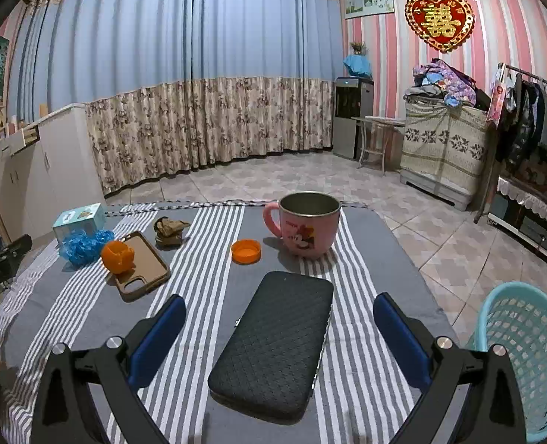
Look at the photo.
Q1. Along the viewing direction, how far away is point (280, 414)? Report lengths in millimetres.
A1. 123 millimetres

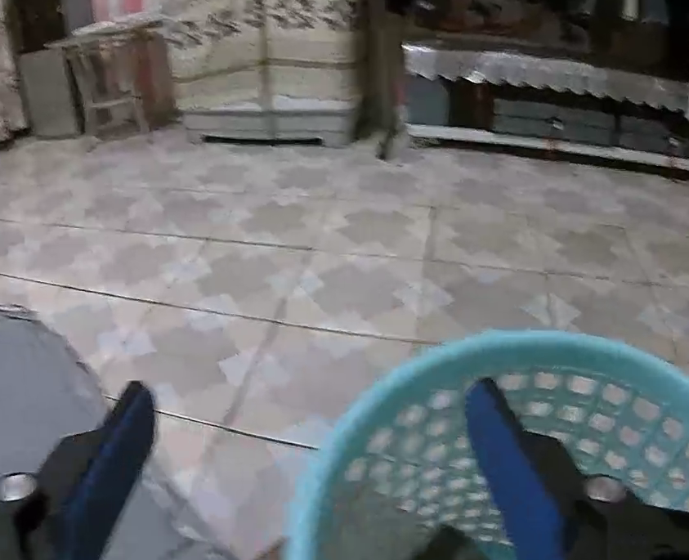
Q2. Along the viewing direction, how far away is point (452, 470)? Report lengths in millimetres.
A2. 318 millimetres

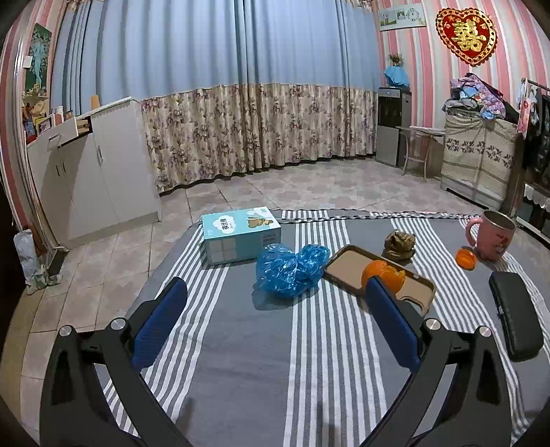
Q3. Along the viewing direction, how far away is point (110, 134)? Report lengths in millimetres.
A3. 1028 millimetres

